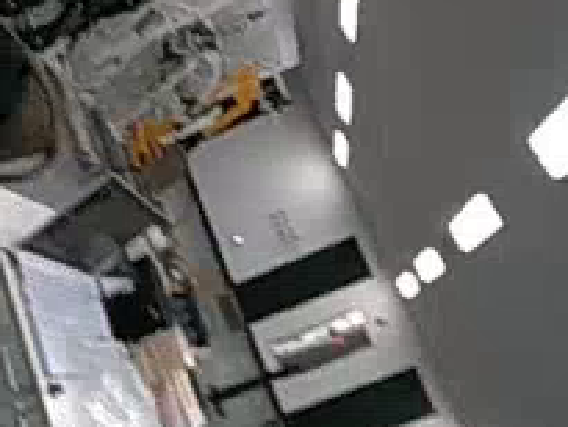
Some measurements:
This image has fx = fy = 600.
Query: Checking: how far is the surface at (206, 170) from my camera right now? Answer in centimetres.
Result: 1026.8 centimetres.
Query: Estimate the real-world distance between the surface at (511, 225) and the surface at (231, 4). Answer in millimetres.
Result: 3843 millimetres.
